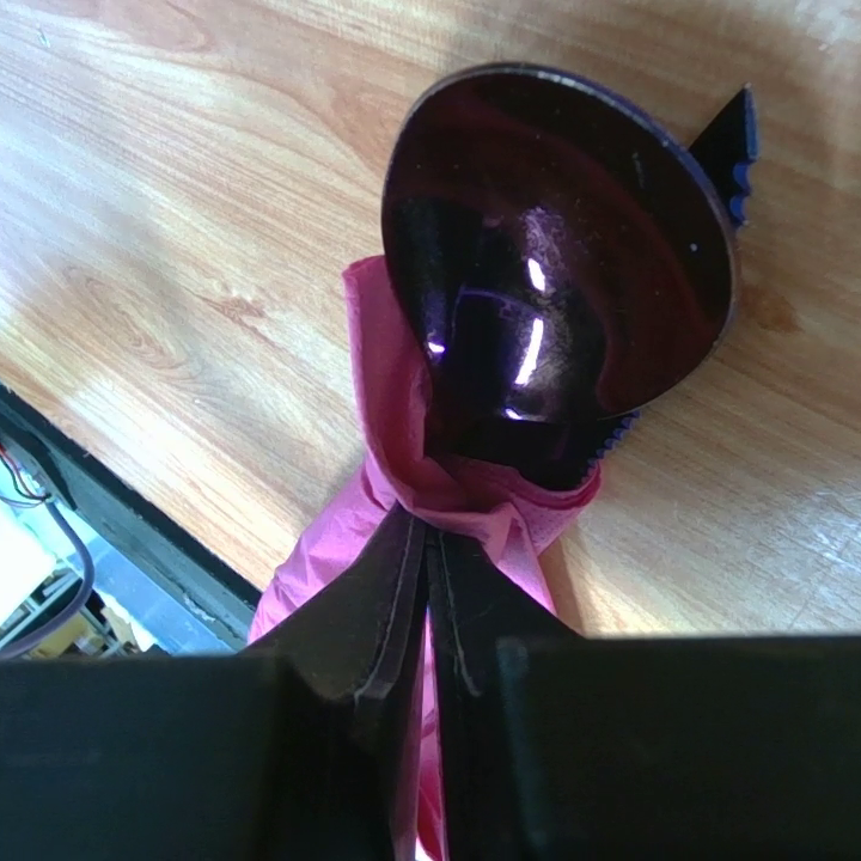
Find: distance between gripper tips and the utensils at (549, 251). About 8 centimeters straight-line.
